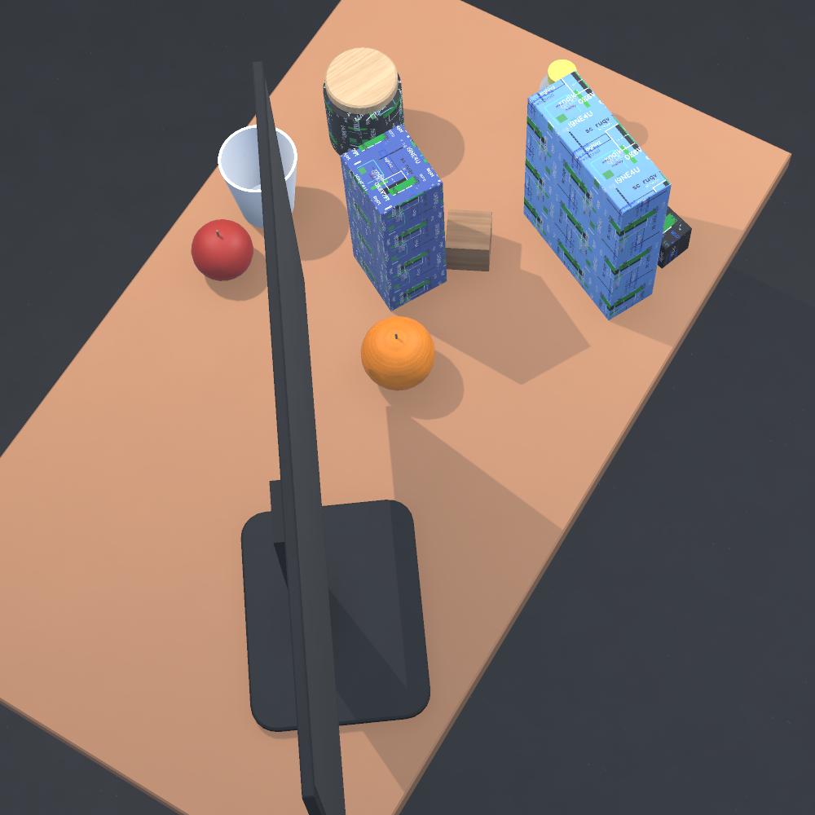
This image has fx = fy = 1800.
> I wonder if the spot at [808, 381] is further away from the camera than the monitor seen at [354, 551].
yes
> What depth does the camera see the jar seen at [361, 98] at in meters?
1.85 m
> Could you tell me how far apart the monitor seen at [354, 551] and the spot at [160, 122] really are in meters?
1.30 m
> Which is more close to camera, the spot at [736, 497] or the box seen at [395, 216]?
the box seen at [395, 216]
> Tell me how far into the scene the spot at [275, 596] sits, measured from the camera. In meters, please.
1.74 m
> The box seen at [395, 216] is how far from the jar seen at [361, 98] in meters?
0.20 m
